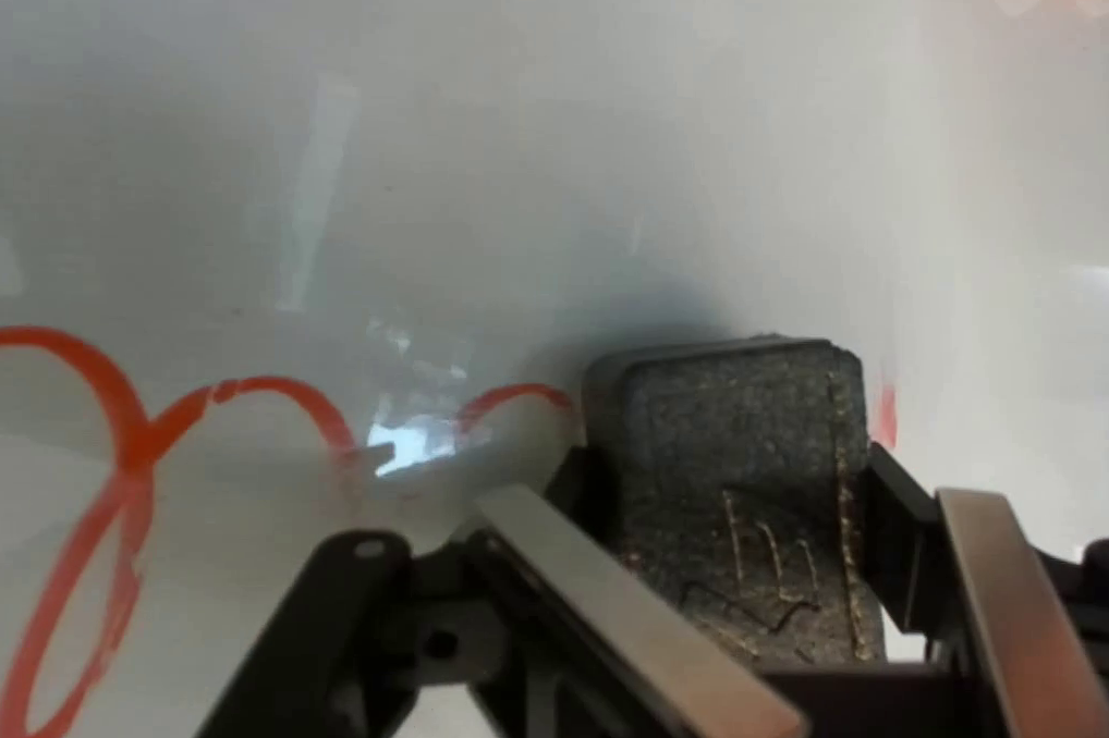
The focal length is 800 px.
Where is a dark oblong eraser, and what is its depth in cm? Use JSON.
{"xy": [728, 419], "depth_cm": 13.6}
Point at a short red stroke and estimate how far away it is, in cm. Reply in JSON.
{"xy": [147, 435], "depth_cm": 12.6}
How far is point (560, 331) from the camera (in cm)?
15.7
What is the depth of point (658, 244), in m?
0.165
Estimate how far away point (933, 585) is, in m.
0.118
